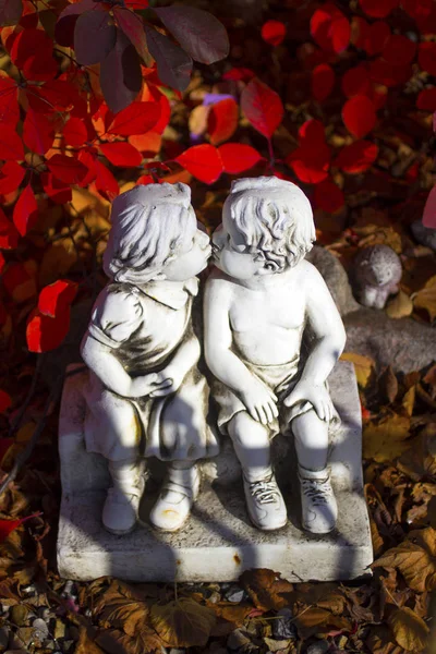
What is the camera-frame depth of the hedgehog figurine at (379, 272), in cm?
356.6
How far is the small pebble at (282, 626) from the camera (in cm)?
266.3
